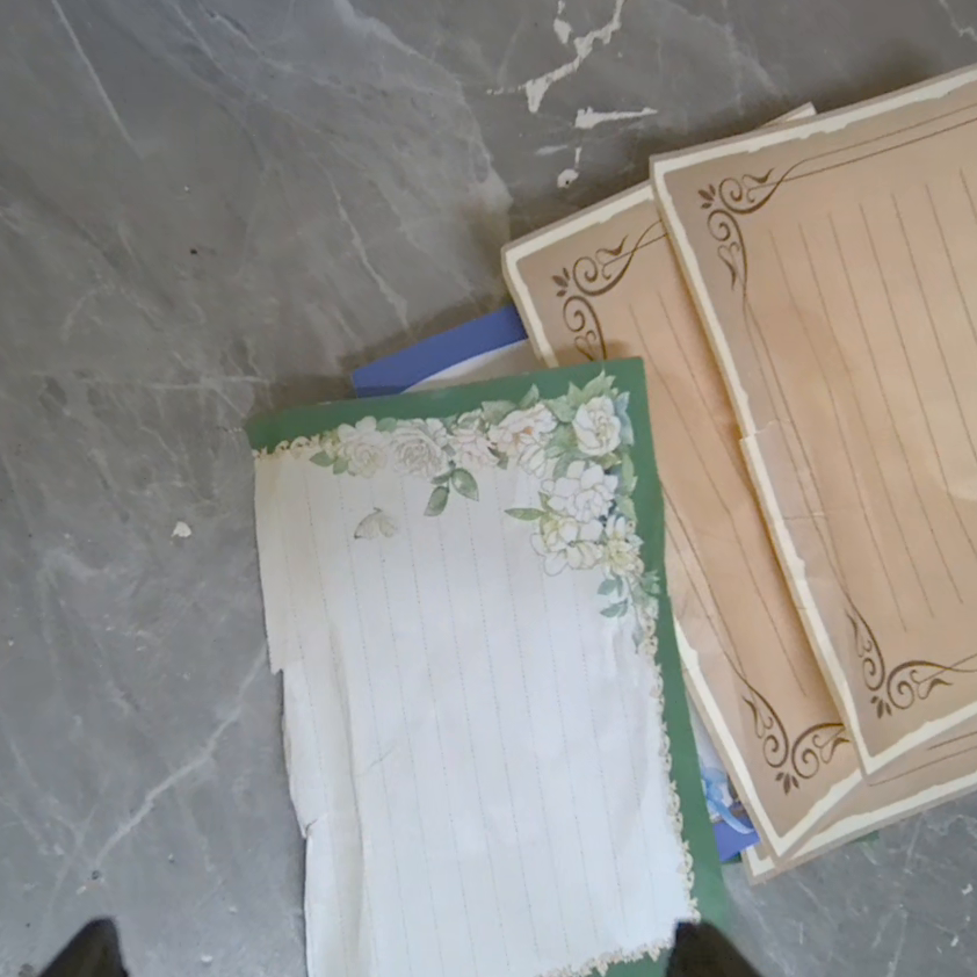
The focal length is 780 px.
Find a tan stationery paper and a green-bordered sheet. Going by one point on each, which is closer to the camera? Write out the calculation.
Tan stationery paper: pixel (972, 579), depth ≈ 24.8 cm
Green-bordered sheet: pixel (462, 526), depth ≈ 22.4 cm
Depths: 22.4 < 24.8
Answer: green-bordered sheet
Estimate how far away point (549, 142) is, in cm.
24.4
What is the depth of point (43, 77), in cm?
20.9
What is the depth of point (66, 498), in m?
0.20
